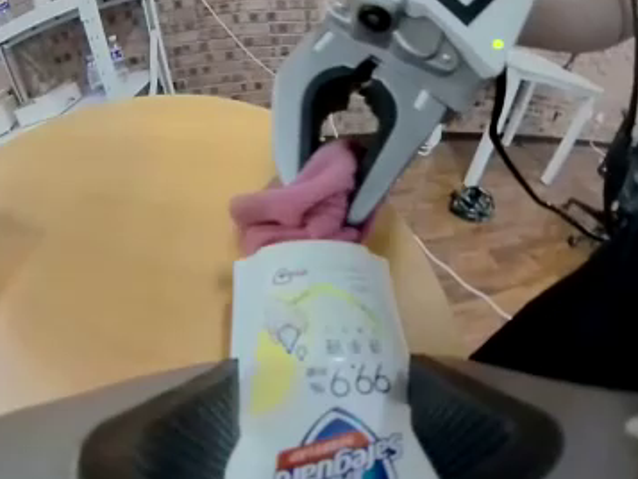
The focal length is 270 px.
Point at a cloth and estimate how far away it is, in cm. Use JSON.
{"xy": [293, 204], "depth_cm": 12.3}
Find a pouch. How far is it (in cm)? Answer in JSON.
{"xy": [327, 399], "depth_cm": 7.9}
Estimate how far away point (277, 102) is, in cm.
13.9
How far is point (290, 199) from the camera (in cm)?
12.4
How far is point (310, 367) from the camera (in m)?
0.087
